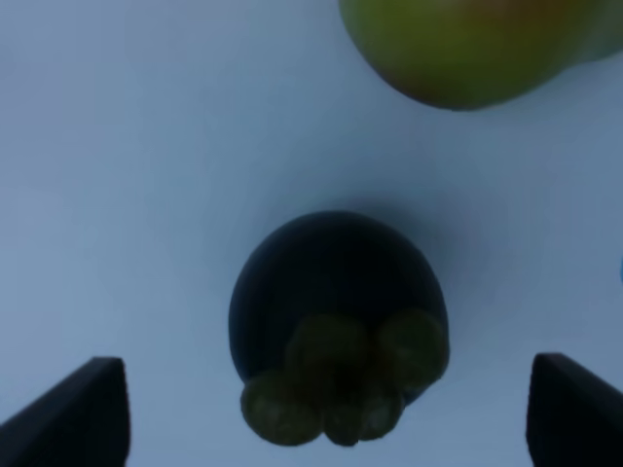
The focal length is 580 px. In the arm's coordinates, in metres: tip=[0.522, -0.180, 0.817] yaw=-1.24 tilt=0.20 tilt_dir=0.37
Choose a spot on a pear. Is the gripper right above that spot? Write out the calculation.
Pear: pixel (455, 53)
Where the gripper would land: (329, 336)
Offset right in the picture: about 0.029 m
Offset up in the picture: about 0.068 m
Picture right, in the arm's axes = (cos(yaw), sin(yaw)) = (cos(-1.24), sin(-1.24)) = (0.325, -0.946)
Picture up, in the arm's axes = (-sin(yaw), cos(yaw)) = (0.946, 0.325)
Move = offset right * picture right + offset up * picture up = 0.029 * (0.325, -0.946) + 0.068 * (0.946, 0.325) = (0.074, -0.005) m
Goal = tip + move = (0.522, -0.180) + (0.074, -0.005) = (0.596, -0.185) m
Length of the move = sqrt(0.074^2 + (-0.005)^2) = 0.074 m
Lined up (within 0.02 m)? 0.074 >= 0.02, so no
